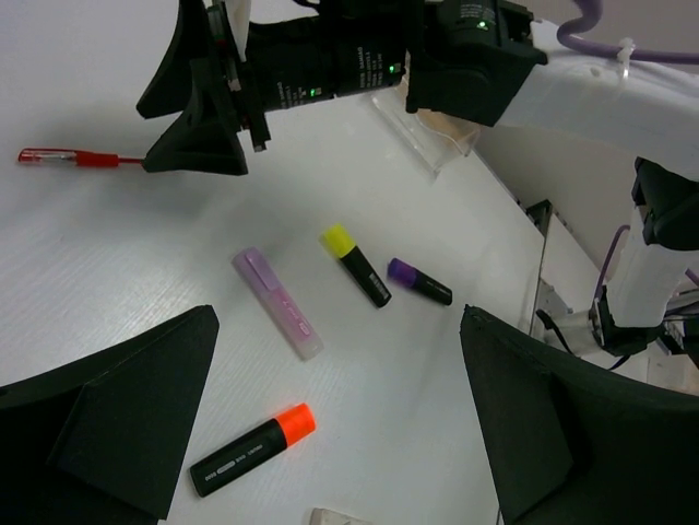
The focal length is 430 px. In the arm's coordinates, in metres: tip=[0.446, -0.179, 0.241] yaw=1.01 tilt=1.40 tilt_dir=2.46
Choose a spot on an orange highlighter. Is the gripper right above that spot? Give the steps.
Orange highlighter: at (265, 442)
Spot straight below the gripper: (171, 410)
Offset right in the image ≈ 0.073 m
Offset up in the image ≈ -0.019 m
Image right, in the arm's axes = (cos(yaw), sin(yaw)) = (cos(1.01), sin(1.01)) = (0.532, 0.847)
Image up, in the arm's axes = (-sin(yaw), cos(yaw)) = (-0.847, 0.532)
Move = offset right * image right + offset up * image up = 0.073 * (0.532, 0.847) + (-0.019) * (-0.847, 0.532) = (0.055, 0.052) m
Target = tip + move = (0.446, -0.179) + (0.055, 0.052) = (0.501, -0.127) m
Length of the move = sqrt(0.055^2 + 0.052^2) = 0.076 m
Lined up (within 0.02 m)? 0.076 >= 0.02, so no
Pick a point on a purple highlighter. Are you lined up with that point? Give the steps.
Purple highlighter: at (251, 263)
Spot straight below the gripper: (171, 410)
Offset right in the image ≈ 0.043 m
Offset up in the image ≈ 0.130 m
Image right, in the arm's axes = (cos(yaw), sin(yaw)) = (cos(1.01), sin(1.01)) = (0.532, 0.847)
Image up, in the arm's axes = (-sin(yaw), cos(yaw)) = (-0.847, 0.532)
Move = offset right * image right + offset up * image up = 0.043 * (0.532, 0.847) + 0.130 * (-0.847, 0.532) = (-0.087, 0.106) m
Target = tip + move = (0.446, -0.179) + (-0.087, 0.106) = (0.359, -0.073) m
Length of the move = sqrt((-0.087)^2 + 0.106^2) = 0.137 m
Lined up (within 0.02 m)? 0.137 >= 0.02, so no
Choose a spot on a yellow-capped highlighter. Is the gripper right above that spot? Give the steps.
Yellow-capped highlighter: at (341, 245)
Spot straight below the gripper: (171, 410)
Offset right in the image ≈ 0.142 m
Offset up in the image ≈ 0.182 m
Image right, in the arm's axes = (cos(yaw), sin(yaw)) = (cos(1.01), sin(1.01)) = (0.532, 0.847)
Image up, in the arm's axes = (-sin(yaw), cos(yaw)) = (-0.847, 0.532)
Move = offset right * image right + offset up * image up = 0.142 * (0.532, 0.847) + 0.182 * (-0.847, 0.532) = (-0.079, 0.217) m
Target = tip + move = (0.446, -0.179) + (-0.079, 0.217) = (0.367, 0.038) m
Length of the move = sqrt((-0.079)^2 + 0.217^2) = 0.231 m
Lined up (within 0.02 m)? 0.231 >= 0.02, so no
